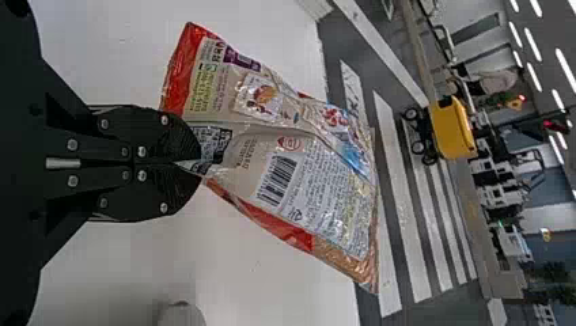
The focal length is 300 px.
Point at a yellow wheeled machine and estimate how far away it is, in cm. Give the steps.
Pixel: (439, 122)
Opposite edges: (433, 103), (445, 158)
Apparent size = sqrt((445 - 433)^2 + (158 - 103)^2) = 56 px
Actual size ≈ 75.2 cm
Depth = focal length * actual size / apparent size = 300 * 75.2 / 56 = 402.9 cm
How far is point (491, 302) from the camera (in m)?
5.377
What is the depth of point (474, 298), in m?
4.496
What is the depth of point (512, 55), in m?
11.861
